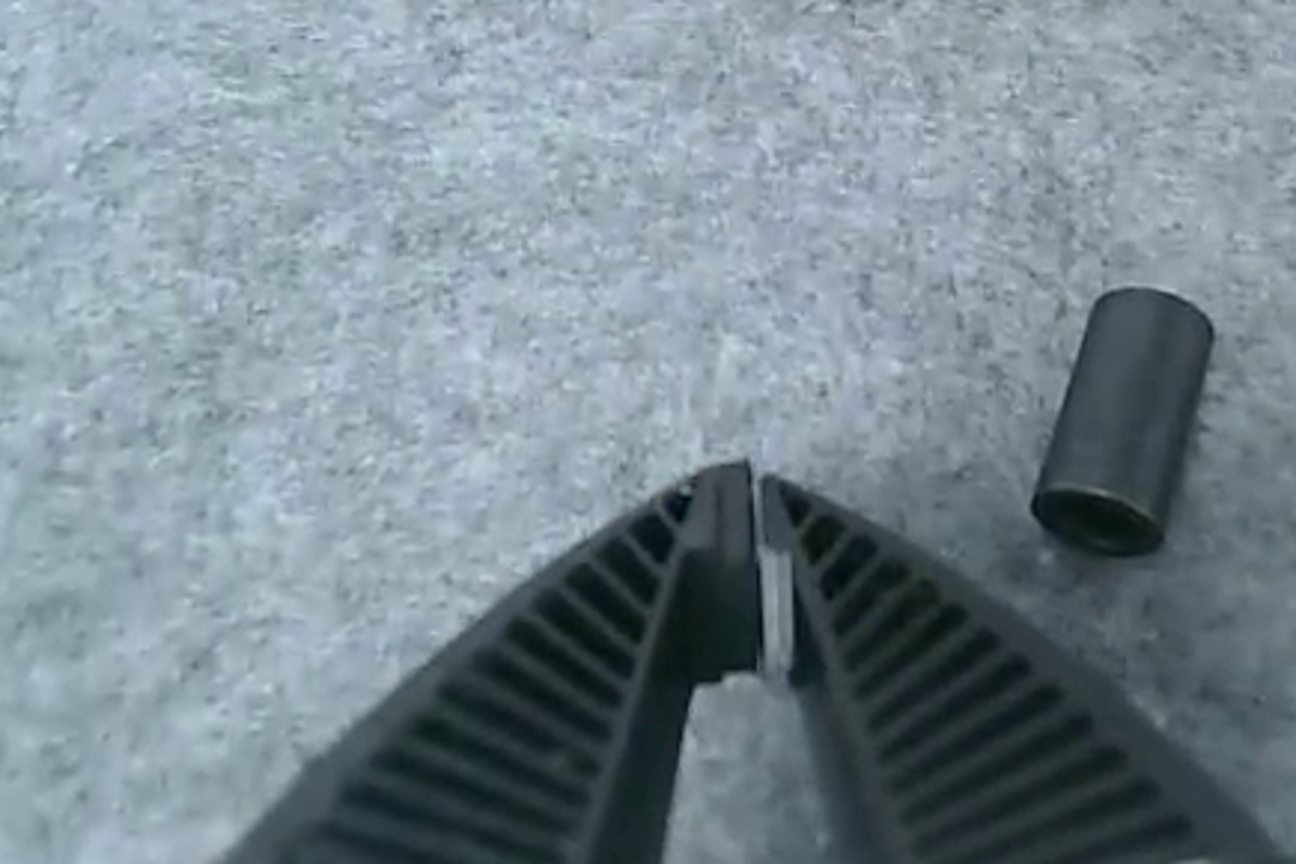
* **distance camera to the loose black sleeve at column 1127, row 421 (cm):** 18.0
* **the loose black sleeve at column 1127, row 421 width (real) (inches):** 0.7
